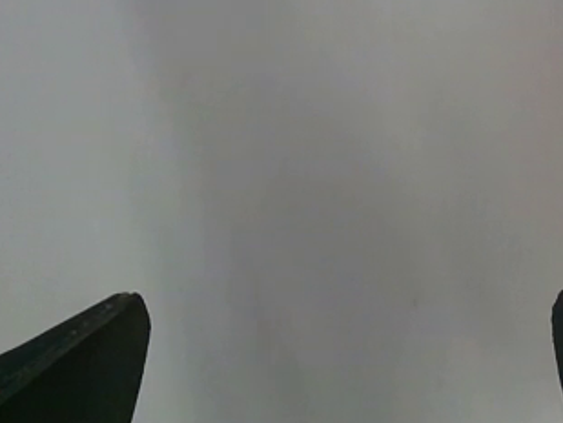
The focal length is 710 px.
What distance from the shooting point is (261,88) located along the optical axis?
0.326 meters

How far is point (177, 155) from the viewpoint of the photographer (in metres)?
0.328

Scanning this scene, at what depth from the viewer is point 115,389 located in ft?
0.439

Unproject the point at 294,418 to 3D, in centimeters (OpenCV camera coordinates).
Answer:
(0.6, 8.5, 29.1)

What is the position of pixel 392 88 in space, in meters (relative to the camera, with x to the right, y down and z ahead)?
(0.049, -0.054, 0.312)

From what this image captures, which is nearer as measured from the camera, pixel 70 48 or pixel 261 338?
pixel 261 338

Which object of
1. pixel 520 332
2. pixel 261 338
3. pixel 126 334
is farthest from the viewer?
pixel 261 338

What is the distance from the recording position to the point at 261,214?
313 millimetres

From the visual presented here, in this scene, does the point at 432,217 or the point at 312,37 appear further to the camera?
the point at 312,37

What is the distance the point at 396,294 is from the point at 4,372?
20.8cm

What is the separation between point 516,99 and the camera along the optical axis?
298mm

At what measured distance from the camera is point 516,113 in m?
0.297

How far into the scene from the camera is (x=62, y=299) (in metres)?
0.326

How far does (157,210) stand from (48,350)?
0.215 metres

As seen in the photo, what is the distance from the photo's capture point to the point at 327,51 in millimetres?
323

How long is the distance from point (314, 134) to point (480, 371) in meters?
0.123

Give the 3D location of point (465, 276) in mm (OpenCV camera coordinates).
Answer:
(76, 27, 287)

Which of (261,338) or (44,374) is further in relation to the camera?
(261,338)

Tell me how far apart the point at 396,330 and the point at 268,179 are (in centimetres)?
8.6

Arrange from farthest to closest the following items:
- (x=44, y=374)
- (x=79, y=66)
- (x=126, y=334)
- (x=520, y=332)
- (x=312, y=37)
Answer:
1. (x=79, y=66)
2. (x=312, y=37)
3. (x=520, y=332)
4. (x=126, y=334)
5. (x=44, y=374)

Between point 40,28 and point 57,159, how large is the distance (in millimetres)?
70

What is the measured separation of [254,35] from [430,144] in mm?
98

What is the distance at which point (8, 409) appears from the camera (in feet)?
0.310
